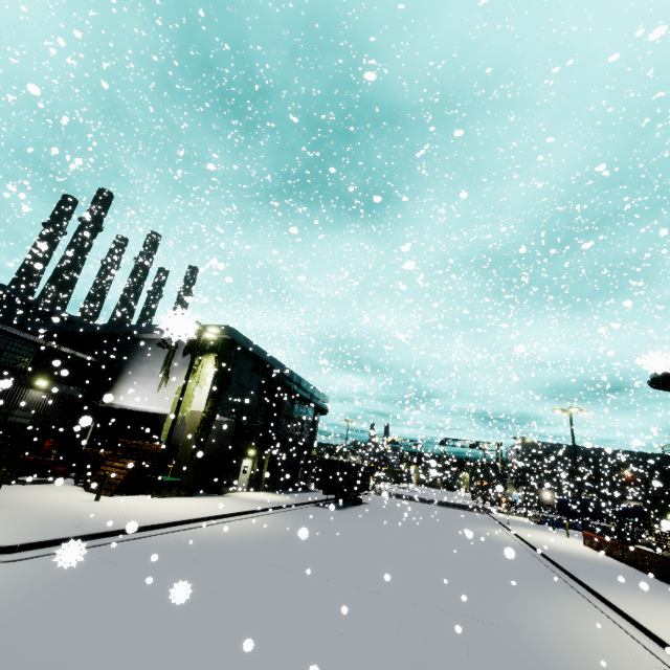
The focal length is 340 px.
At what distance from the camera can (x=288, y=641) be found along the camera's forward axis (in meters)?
6.29

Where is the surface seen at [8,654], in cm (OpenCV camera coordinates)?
(-470, 461, 483)

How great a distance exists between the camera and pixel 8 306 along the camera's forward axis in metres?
36.2

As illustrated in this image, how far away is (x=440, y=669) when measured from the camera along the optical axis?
20.0 feet

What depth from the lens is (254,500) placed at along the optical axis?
22.4m

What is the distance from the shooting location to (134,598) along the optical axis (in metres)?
7.07

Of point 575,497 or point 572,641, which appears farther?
point 575,497

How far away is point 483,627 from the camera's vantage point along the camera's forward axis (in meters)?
8.18

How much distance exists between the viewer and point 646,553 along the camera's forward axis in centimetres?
1673

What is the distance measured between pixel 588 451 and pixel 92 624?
97.0 metres

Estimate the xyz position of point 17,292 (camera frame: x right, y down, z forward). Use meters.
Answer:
(-34.11, -4.55, 35.97)

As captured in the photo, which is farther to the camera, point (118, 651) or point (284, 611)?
point (284, 611)

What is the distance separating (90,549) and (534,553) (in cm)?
2176

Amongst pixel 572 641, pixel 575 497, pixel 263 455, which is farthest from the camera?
pixel 575 497

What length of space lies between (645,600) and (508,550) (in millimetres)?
12022

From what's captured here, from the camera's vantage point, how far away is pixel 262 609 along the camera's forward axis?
7.40 meters

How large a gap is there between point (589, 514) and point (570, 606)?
39.5 meters

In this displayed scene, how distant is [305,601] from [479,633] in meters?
4.15

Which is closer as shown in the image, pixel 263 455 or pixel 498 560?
pixel 498 560

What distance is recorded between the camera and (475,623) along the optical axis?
8383 millimetres

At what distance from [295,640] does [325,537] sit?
10014mm

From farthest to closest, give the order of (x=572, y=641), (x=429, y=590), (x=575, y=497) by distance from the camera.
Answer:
(x=575, y=497) > (x=429, y=590) > (x=572, y=641)

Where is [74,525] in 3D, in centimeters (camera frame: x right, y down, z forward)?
(-837, 611, 1078)
